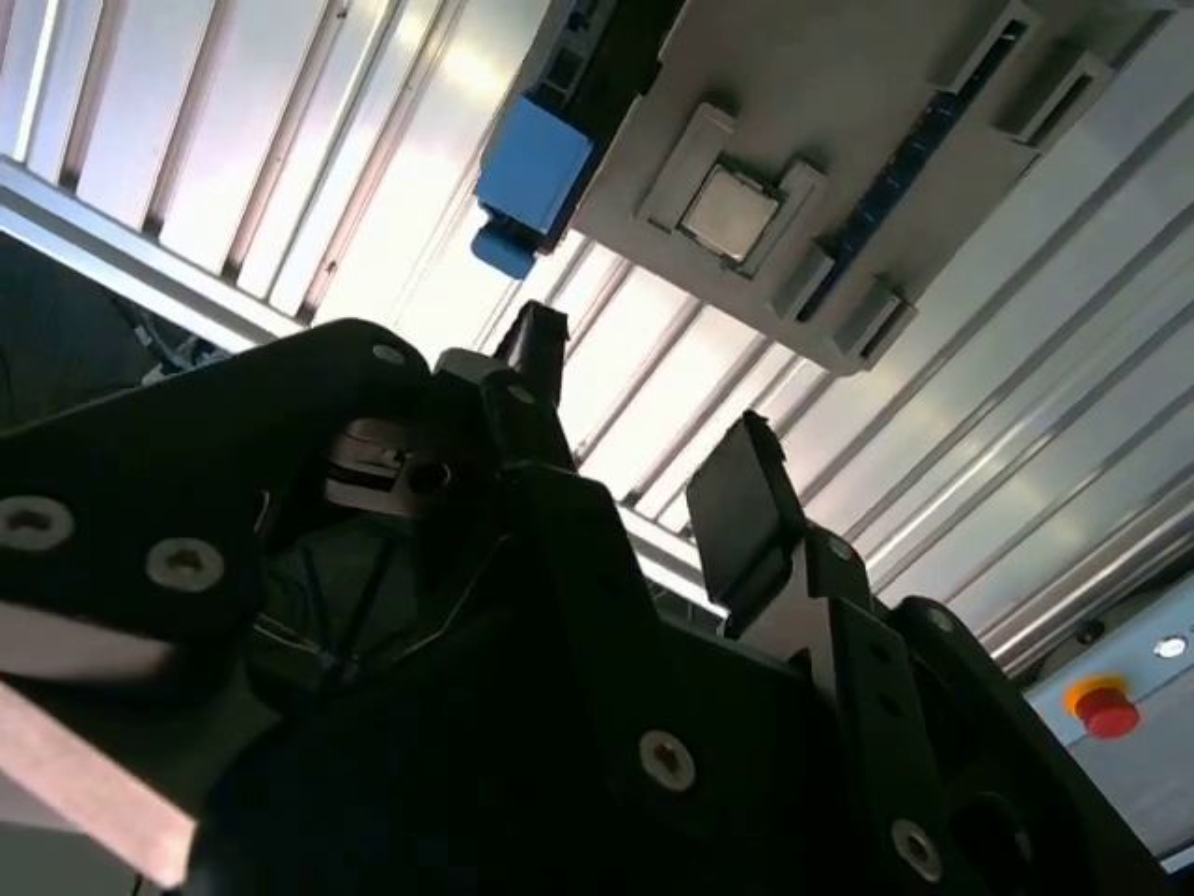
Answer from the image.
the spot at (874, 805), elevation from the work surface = 30.2 centimeters
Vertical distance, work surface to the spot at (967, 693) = 27.1 centimeters
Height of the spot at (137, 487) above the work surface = 29.0 centimeters
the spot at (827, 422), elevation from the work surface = 0.0 centimeters
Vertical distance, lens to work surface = 34.7 centimeters
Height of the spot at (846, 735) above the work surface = 29.3 centimeters
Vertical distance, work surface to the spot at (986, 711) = 27.4 centimeters
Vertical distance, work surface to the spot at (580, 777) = 30.6 centimeters
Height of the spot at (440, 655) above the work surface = 29.5 centimeters
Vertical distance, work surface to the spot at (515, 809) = 30.9 centimeters
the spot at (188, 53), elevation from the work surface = 0.0 centimeters
